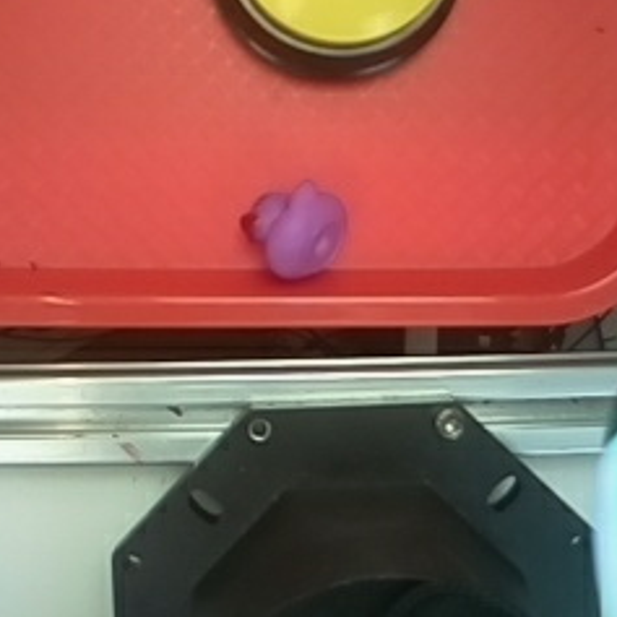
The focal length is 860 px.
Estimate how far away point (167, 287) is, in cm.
28.0
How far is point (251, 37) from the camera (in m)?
0.282
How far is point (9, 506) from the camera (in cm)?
28.2
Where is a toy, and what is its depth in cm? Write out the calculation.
Pixel: (300, 227)
Edges: (260, 250), (344, 208)
Size in pixels = √((344 − 260)² + (250 − 208)²) = 94 px
Physical size ≈ 3.0 cm
Distance from the camera = focal length × physical size ÷ size in pixels = 860 × 3.0 ÷ 94 = 27.4 cm
